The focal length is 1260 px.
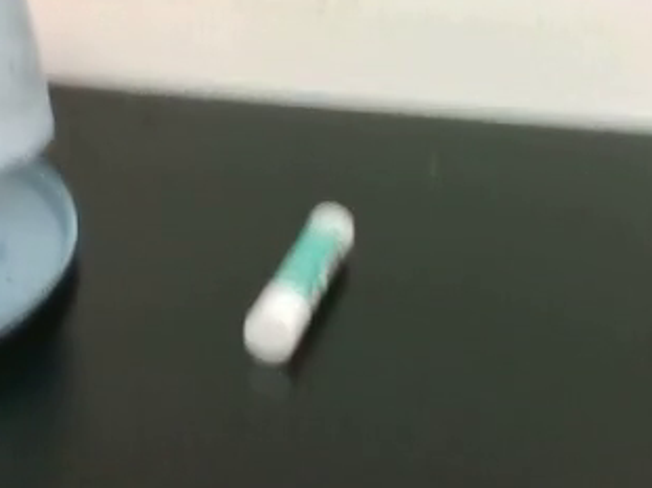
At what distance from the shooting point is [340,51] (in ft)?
2.232

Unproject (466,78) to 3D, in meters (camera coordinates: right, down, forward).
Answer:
(0.076, -0.090, 0.684)

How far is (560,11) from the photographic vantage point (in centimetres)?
65.7

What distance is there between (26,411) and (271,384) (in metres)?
0.087

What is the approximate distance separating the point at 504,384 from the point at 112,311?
157 millimetres

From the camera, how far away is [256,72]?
69.2 cm

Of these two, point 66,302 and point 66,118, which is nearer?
point 66,302

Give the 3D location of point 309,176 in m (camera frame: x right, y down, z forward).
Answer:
(-0.008, -0.032, 0.604)

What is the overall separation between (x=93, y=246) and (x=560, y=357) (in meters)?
0.202

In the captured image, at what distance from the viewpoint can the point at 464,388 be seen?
1.571 feet

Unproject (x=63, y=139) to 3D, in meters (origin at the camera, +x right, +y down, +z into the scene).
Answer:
(-0.125, -0.051, 0.619)

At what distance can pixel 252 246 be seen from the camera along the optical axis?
552 mm

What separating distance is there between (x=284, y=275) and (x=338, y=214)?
0.051m

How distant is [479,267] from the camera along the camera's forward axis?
1.793ft

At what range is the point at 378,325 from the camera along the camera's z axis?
1.667ft

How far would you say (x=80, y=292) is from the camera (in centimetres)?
51.8

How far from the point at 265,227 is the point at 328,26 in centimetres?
15.6

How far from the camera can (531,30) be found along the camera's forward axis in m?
0.665

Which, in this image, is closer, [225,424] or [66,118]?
[225,424]

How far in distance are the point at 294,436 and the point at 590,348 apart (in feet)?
0.429

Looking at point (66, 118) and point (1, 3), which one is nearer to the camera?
point (1, 3)
